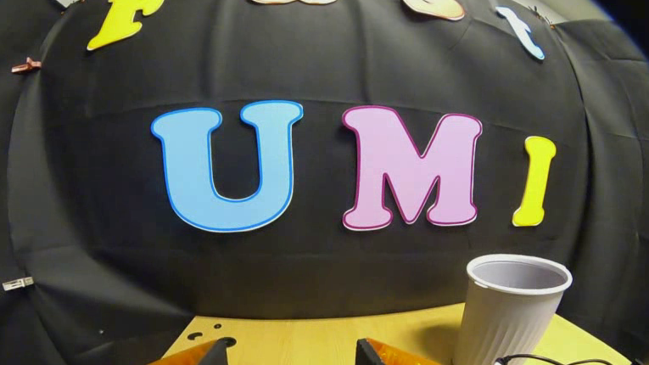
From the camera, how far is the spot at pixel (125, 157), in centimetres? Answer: approximately 43.6 cm
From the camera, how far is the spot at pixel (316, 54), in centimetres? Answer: approximately 48.8 cm
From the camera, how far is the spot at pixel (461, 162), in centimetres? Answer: approximately 54.2 cm
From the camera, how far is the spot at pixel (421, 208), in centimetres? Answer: approximately 54.0 cm
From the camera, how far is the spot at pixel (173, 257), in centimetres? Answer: approximately 49.3 cm
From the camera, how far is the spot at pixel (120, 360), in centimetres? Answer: approximately 41.4 cm
